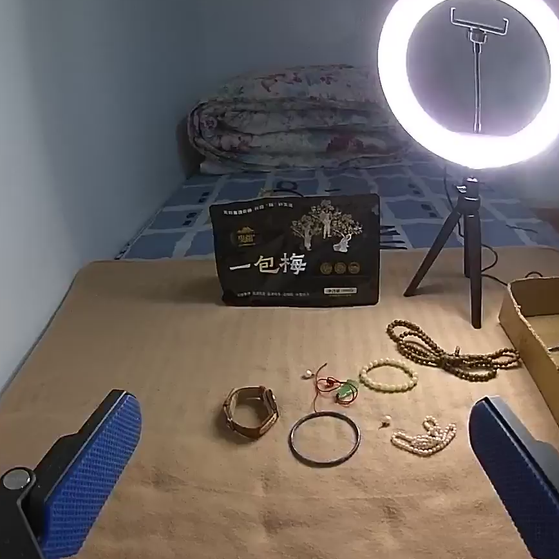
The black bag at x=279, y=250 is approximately 160 millimeters in width.
